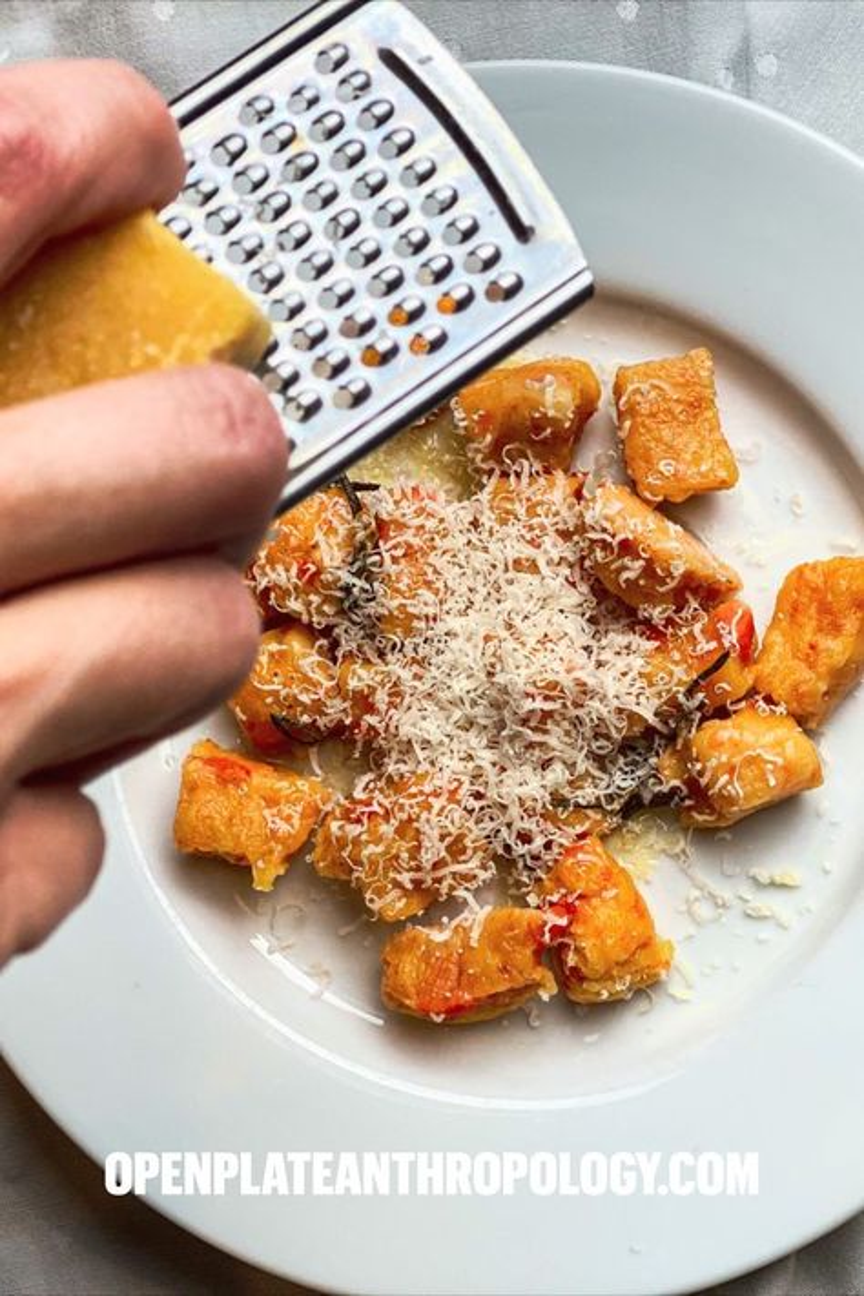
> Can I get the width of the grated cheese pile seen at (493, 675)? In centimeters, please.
about 7.7 cm
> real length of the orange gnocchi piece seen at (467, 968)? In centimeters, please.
about 3.3 cm
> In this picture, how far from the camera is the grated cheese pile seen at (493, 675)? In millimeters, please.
about 455 mm
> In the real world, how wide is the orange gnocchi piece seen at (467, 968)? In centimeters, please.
about 1.9 cm
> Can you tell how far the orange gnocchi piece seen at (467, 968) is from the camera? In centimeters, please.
about 44.3 cm
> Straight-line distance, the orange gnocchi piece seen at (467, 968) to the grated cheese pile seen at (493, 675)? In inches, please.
about 2.3 in
